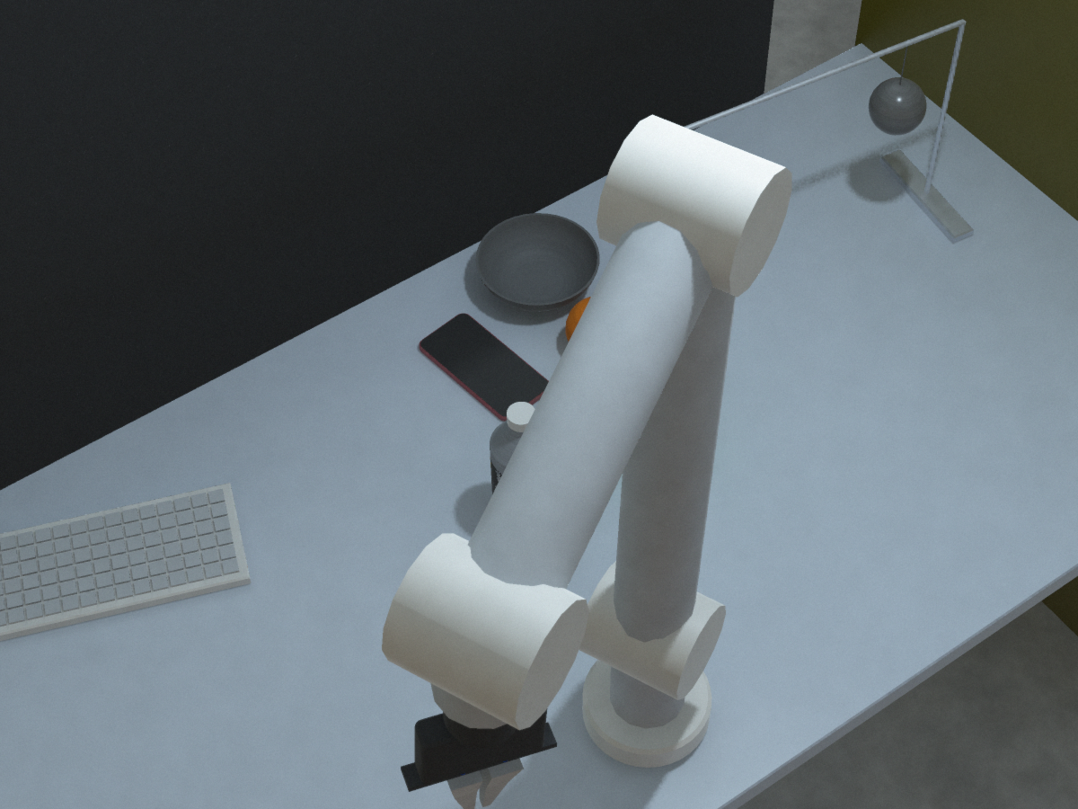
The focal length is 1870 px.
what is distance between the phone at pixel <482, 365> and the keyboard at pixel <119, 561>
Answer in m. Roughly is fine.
About 0.5 meters.
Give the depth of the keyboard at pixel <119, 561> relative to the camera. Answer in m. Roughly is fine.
About 2.0 meters.
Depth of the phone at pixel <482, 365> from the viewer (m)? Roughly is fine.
About 2.2 meters.
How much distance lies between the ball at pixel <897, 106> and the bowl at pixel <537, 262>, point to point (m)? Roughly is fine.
About 0.5 meters.
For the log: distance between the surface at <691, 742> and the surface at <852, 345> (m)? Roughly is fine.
About 0.6 meters.
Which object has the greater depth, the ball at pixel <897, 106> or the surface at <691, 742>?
The ball at pixel <897, 106>.
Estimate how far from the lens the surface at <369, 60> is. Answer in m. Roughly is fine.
About 2.3 meters.
